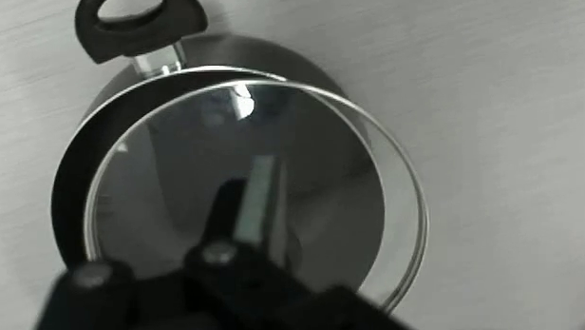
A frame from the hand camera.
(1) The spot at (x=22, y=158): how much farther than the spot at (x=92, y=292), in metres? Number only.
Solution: 0.510
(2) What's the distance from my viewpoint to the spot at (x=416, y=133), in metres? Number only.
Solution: 0.614
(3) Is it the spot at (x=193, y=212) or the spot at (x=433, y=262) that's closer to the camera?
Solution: spot at (x=193, y=212)
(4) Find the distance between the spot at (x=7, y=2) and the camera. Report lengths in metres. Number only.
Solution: 0.551
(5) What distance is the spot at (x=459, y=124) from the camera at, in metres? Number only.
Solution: 0.609
